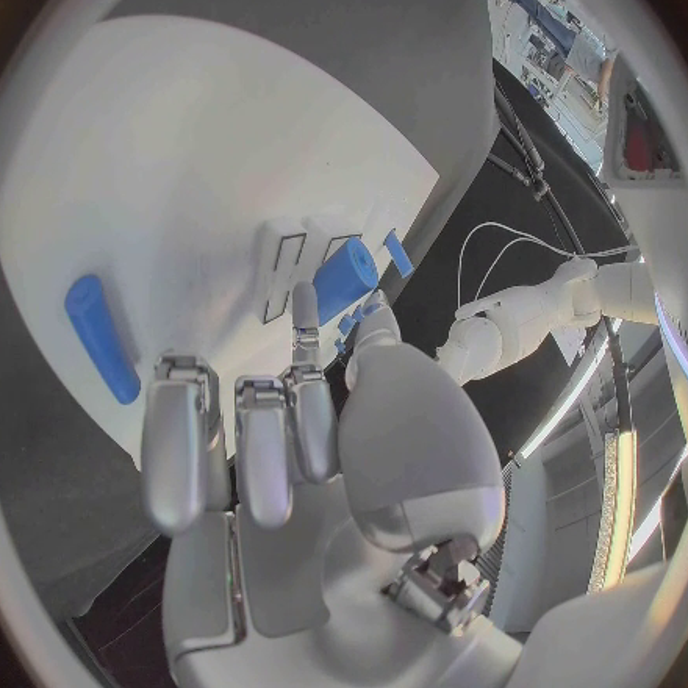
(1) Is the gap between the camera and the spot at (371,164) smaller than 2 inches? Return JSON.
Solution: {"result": false}
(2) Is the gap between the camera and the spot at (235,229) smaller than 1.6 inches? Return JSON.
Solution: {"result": false}
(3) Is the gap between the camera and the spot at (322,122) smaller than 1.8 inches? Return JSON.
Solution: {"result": false}
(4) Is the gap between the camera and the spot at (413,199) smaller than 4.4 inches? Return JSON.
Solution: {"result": false}
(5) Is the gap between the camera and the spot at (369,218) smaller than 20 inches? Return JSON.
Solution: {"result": true}
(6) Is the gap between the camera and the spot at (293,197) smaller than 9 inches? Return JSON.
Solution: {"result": true}
